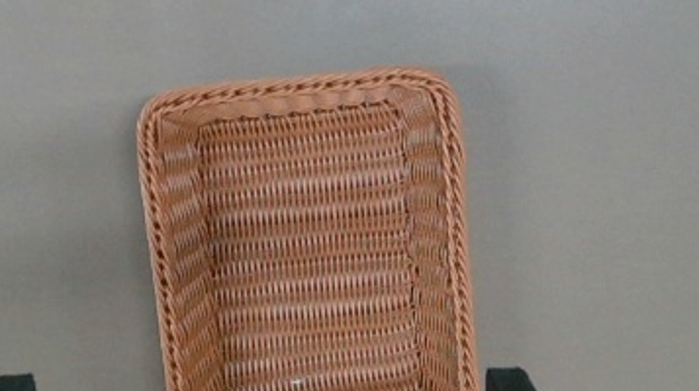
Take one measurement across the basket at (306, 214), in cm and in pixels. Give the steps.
Actual size ≈ 24.2 cm
Edge pixels: (157, 301), (467, 273)
Size in pixels = √((467 - 157)² + (301 - 273)²) = 311 px
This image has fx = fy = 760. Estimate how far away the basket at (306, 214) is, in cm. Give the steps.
Distance from the camera = focal length × actual size / size in pixels = 760 × 24.2 / 311 = 59.1 cm
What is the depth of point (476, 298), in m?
0.65
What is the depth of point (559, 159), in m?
0.63
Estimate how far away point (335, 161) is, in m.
0.63
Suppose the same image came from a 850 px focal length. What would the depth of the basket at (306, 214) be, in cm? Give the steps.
Distance from the camera = focal length × actual size / size in pixels = 850 × 24.2 / 311 = 66.1 cm
